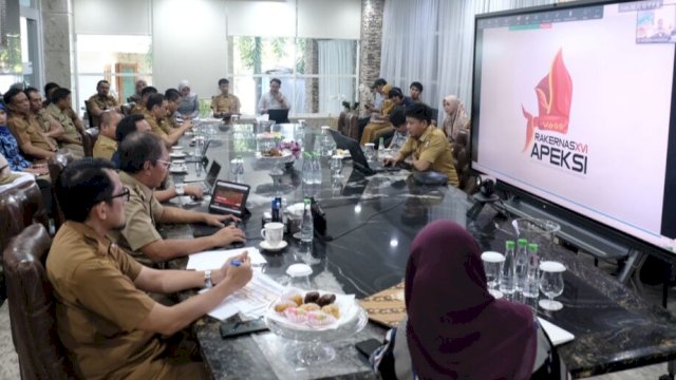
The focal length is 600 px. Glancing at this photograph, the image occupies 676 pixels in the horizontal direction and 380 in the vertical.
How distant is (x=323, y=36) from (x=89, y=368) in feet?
31.1

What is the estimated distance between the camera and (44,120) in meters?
6.41

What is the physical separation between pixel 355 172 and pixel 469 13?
4.88 meters

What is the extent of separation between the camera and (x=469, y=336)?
1220 millimetres

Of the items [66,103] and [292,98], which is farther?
[292,98]

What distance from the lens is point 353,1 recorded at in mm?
10672

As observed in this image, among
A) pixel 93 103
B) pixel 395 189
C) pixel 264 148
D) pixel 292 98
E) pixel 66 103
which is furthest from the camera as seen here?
pixel 292 98

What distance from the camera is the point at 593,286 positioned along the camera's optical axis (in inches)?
79.0

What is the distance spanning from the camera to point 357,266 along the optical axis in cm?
216

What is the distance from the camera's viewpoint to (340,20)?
34.9 feet

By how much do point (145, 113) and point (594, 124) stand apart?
4.63 m

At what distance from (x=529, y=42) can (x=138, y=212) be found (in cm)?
186

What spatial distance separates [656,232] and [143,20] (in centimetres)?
911

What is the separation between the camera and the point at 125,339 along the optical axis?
1.80 metres

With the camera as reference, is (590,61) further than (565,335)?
Yes

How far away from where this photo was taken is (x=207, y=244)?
2.34m

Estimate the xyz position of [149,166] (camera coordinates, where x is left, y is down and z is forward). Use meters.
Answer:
(0.79, -0.10, 2.50)

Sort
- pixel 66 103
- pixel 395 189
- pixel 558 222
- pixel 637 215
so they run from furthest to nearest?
pixel 66 103, pixel 395 189, pixel 558 222, pixel 637 215

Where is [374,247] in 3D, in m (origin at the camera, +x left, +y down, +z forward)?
(-0.15, 0.23, 2.39)

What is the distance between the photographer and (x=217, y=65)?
1013 cm

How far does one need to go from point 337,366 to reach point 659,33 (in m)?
1.55

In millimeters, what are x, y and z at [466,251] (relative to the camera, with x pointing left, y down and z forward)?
(-262, 126, 1222)

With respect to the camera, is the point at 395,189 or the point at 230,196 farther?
the point at 395,189
